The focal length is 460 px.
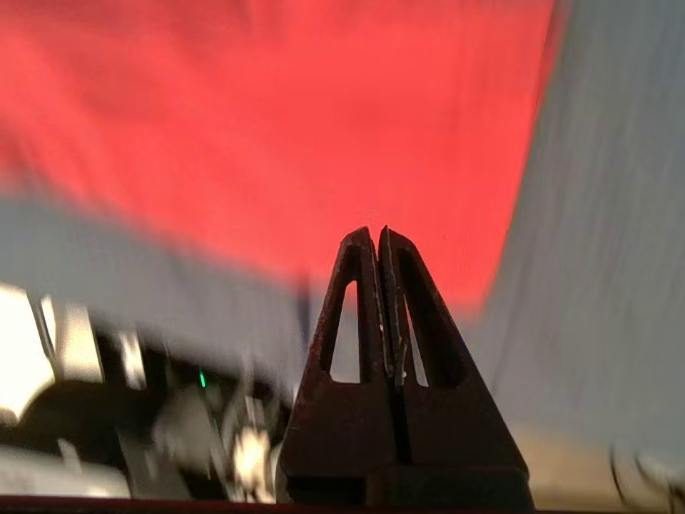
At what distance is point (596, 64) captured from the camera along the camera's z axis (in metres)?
0.150

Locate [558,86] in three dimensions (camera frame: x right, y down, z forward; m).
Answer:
(0.071, -0.056, 0.153)

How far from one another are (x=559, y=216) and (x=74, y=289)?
0.252m

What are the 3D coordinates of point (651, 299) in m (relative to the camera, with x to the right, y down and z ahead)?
(0.123, 0.017, 0.186)

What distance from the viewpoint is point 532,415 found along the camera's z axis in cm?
23.7

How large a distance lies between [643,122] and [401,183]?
0.083m

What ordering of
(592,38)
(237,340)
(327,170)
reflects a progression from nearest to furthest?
(592,38) < (327,170) < (237,340)

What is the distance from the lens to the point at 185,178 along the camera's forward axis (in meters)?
0.194

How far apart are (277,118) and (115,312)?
0.174 metres

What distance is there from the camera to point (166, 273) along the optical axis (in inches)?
9.39

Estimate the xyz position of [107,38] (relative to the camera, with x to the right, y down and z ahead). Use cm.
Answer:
(-8.9, -8.3, 17.4)

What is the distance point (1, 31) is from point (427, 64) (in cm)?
16.6

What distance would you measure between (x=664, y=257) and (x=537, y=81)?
0.086 meters

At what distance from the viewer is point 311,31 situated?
0.502 feet

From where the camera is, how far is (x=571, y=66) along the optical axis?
15.1 centimetres

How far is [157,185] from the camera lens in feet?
0.654

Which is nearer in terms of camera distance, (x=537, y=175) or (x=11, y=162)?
(x=537, y=175)

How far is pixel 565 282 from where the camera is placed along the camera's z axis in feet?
0.613

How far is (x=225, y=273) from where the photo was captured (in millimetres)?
229

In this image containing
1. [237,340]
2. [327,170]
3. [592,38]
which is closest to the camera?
[592,38]

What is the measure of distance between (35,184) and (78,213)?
0.077 ft

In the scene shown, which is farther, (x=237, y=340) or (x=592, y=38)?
(x=237, y=340)
